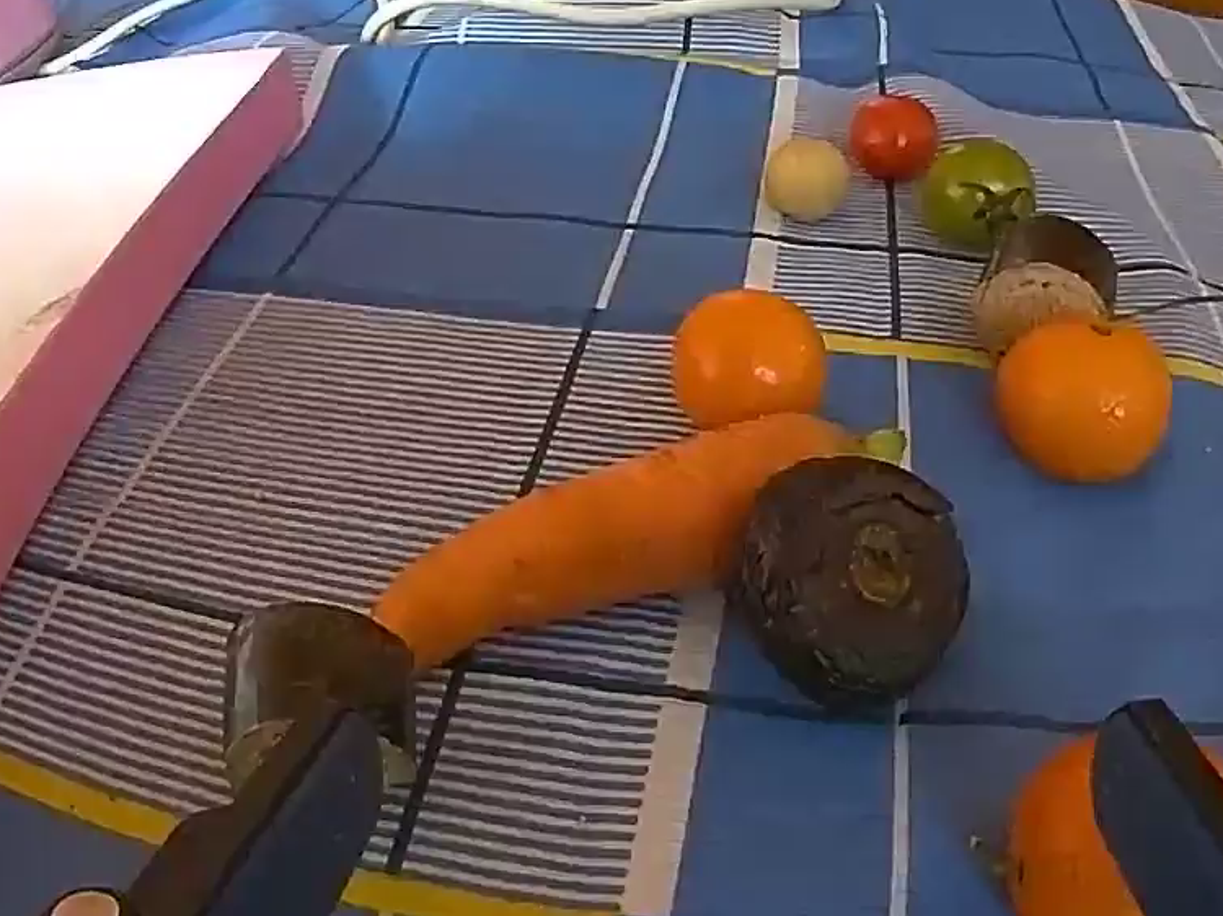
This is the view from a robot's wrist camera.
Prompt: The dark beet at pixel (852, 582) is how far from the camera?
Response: approx. 16.2 cm

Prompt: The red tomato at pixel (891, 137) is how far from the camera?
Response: approx. 30.8 cm

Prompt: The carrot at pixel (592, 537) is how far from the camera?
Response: approx. 17.3 cm

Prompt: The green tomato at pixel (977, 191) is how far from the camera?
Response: approx. 27.3 cm

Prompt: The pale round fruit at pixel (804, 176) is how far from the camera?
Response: approx. 28.9 cm

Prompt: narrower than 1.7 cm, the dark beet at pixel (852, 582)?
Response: no

